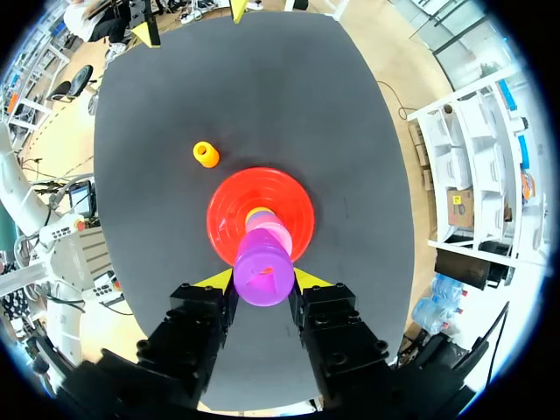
[request] What's the distance to the surface at (226,159) from the camera position, in centimeters?
[reply] 29.5
[request] When you look at this photo, can you tell me which of the two, the surface at (405,150) or the surface at (238,152), is positioned farther away from the camera that took it?
[reply] surface at (405,150)
[request] From this vantage point, how far off is the surface at (395,271), in centimeters?
[reply] 33.4
[request] If I'm looking through this camera, how far away is the surface at (177,189), in centimeters?
[reply] 28.9
[request] i need the depth for the surface at (328,110)
Answer in centimeters.
[reply] 30.8
[request] From this vantage point, how far off is the surface at (287,205), in centimeters?
[reply] 28.4
